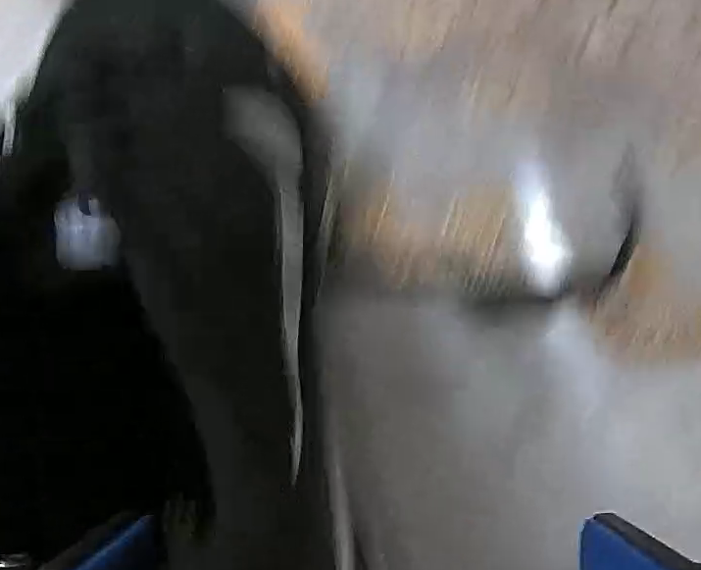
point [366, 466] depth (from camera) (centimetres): 21.2
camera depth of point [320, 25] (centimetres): 30.6
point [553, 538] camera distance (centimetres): 19.1
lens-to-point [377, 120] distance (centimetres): 27.3
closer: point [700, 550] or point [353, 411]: point [700, 550]
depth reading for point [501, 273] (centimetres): 23.4
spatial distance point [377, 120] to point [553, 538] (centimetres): 16.3
